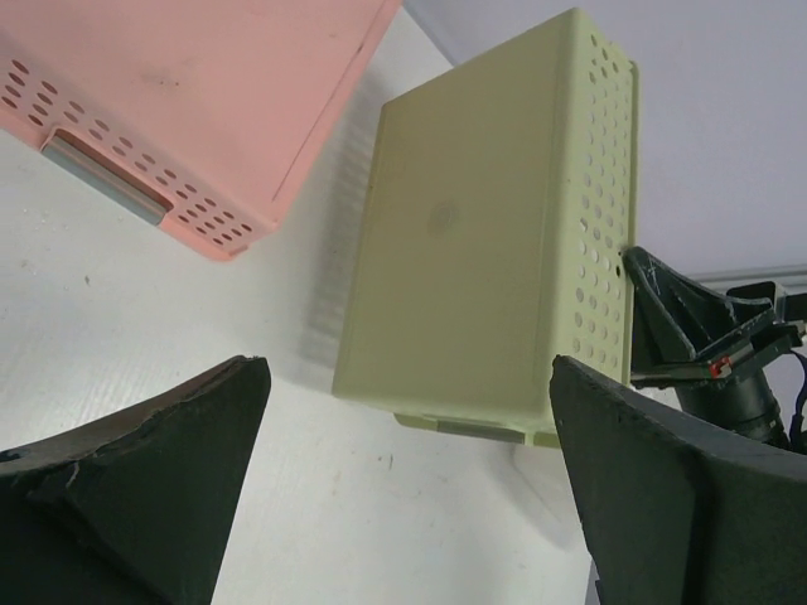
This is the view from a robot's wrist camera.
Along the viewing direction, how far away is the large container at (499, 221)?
32.2 centimeters

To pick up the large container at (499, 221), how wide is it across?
21.2 centimeters

